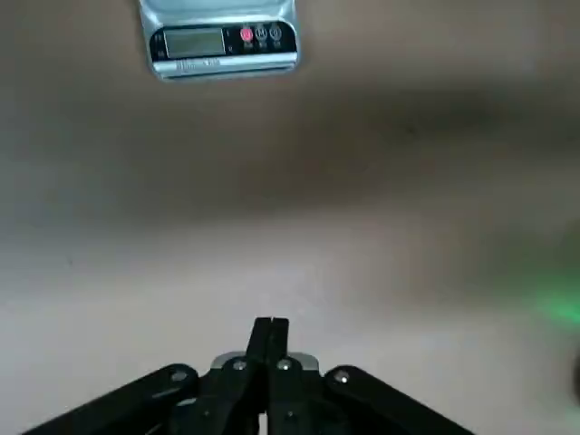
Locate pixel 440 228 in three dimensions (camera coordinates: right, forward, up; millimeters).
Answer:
(187, 439, -8)

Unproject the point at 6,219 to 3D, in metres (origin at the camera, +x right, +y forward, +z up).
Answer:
(-0.274, 0.335, 0.003)

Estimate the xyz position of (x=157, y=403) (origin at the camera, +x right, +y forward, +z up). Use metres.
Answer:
(-0.036, 0.094, -0.049)

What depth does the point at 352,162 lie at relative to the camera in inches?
15.89

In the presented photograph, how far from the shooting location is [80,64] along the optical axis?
0.332 m

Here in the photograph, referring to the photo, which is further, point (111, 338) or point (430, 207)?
point (430, 207)

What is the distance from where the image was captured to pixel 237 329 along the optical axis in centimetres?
39.8

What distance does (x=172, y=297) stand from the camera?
0.378m

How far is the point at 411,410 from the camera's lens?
0.286ft

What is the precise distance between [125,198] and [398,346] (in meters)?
0.367

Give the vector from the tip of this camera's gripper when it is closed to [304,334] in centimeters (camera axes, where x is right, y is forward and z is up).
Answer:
(2.4, 26.0, -8.3)

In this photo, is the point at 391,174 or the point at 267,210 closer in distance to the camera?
the point at 267,210

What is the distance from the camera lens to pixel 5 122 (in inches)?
12.81

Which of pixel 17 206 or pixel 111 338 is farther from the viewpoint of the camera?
pixel 111 338

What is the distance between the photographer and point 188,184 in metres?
0.367

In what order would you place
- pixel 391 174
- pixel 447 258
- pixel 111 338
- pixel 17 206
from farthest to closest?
pixel 447 258 → pixel 391 174 → pixel 111 338 → pixel 17 206

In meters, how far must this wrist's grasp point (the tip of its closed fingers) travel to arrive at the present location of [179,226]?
0.245

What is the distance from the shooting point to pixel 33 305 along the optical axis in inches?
13.75

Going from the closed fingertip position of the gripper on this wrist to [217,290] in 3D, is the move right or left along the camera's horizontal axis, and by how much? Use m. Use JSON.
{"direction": "left", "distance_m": 0.074}

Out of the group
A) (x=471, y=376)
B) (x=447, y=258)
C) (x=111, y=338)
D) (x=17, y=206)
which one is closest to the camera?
(x=17, y=206)

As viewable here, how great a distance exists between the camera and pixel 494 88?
0.432 meters

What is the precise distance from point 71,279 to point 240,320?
0.589ft

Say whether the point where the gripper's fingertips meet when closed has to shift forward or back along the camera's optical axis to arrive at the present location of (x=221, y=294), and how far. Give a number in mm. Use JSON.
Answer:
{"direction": "forward", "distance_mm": 233}

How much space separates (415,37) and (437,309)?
33.3 cm

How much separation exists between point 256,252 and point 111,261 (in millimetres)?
151

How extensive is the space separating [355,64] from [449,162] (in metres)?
0.164

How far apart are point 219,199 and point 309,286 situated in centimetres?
14.3
